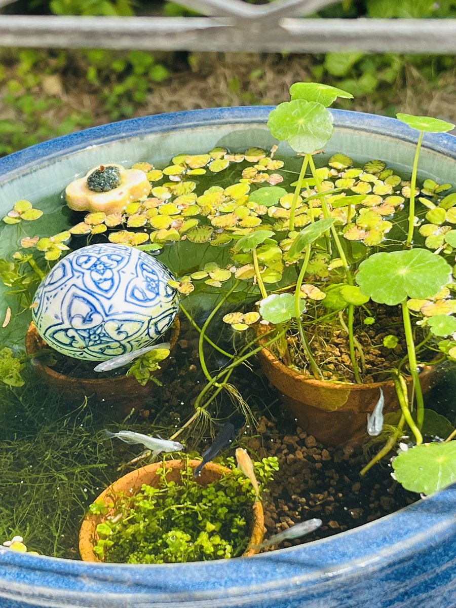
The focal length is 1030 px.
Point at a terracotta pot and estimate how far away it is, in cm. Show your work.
Pixel: (154, 480)
Opposite edges: (86, 516), (259, 501)
Apparent span = sqrt((259 - 86)^2 + (516 - 501)^2) = 174 px
Actual span ≈ 9.7 cm
Depth = focal length * actual span / apparent span = 1030 * 9.7 / 174 = 57.4 cm
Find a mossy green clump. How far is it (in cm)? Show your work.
Pixel: (181, 519)
Opposite edges: (95, 546), (276, 469)
Apparent span = sqrt((276 - 95)^2 + (546 - 469)^2) = 197 px
Actual span ≈ 10.6 cm
Depth = focal length * actual span / apparent span = 1030 * 10.6 / 197 = 55.4 cm
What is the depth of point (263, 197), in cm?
69.7
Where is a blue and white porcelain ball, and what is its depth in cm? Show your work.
Pixel: (105, 302)
Opposite edges: (32, 316), (176, 290)
Apparent span = sqrt((176 - 32)^2 + (316 - 290)^2) = 146 px
Actual span ≈ 8.9 cm
Depth = focal length * actual span / apparent span = 1030 * 8.9 / 146 = 62.8 cm
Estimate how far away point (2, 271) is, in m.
0.701
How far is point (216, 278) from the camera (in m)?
0.700
